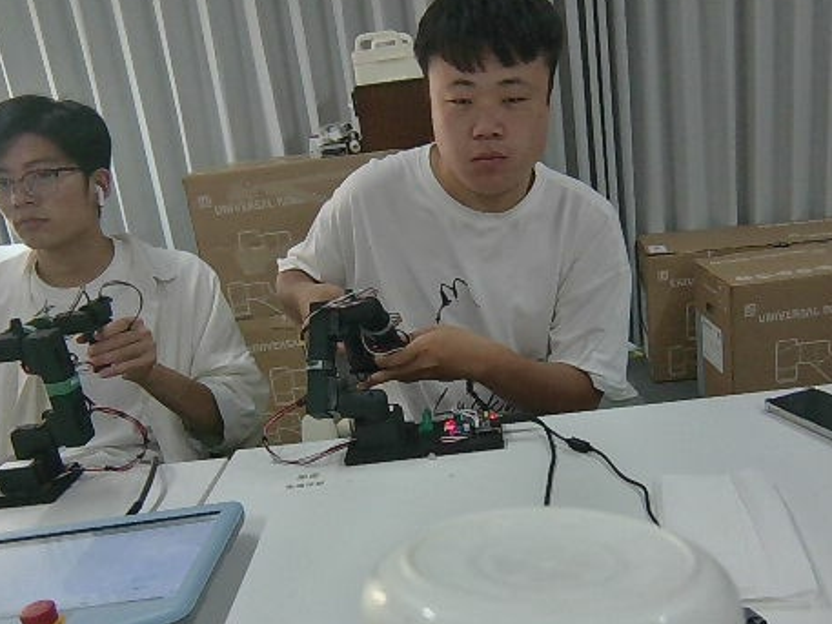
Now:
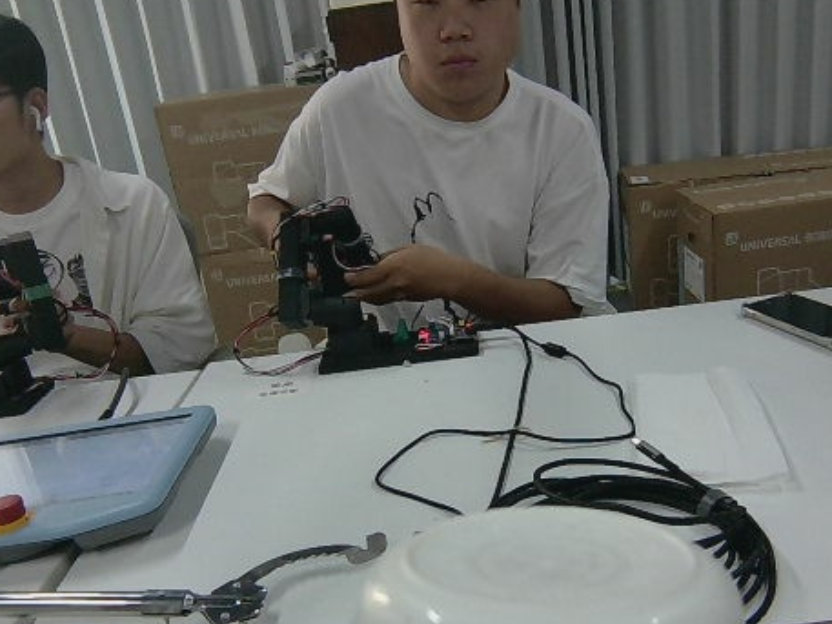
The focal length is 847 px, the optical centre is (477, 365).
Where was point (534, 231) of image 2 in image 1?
[557, 318]
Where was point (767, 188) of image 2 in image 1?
[785, 259]
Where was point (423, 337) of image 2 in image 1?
[448, 429]
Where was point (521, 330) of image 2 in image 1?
[545, 422]
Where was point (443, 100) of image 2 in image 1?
[472, 193]
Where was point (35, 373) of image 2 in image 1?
[65, 461]
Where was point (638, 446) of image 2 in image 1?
hidden
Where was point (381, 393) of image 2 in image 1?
[407, 489]
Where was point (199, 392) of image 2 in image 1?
[226, 482]
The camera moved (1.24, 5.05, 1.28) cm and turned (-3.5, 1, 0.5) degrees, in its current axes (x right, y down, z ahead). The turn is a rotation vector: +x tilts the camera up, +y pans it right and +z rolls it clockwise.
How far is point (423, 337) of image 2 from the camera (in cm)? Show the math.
Same point in image 1: (448, 429)
Lens distortion: small
Corrected for the turn = (448, 429) rotated by (3.5, -1, -0.5) degrees = (434, 377)
Parallax in y = 377 - 337 = 40 px
Pixels from centre = 377 - 365 = 12 px
Depth = (focal length × move down - pixels from centre × move ahead) / parallax = (847 × 5.05 - 12 × 1.28) / 40 = (4277.35 - 15.36) / 40 = 4261.99 / 40 = 106.5 cm
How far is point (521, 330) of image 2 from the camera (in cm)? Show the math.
Same point in image 1: (545, 422)
Lens distortion: small
Corrected for the turn = (545, 422) rotated by (3.5, -1, -0.5) degrees = (530, 370)
Parallax in y = 370 - 330 = 40 px
Pixels from centre = 370 - 365 = 5 px
Depth = (focal length × move down - pixels from centre × move ahead) / parallax = (847 × 5.05 - 5 × 1.28) / 40 = (4277.35 - 6.4) / 40 = 4270.95 / 40 = 106.8 cm
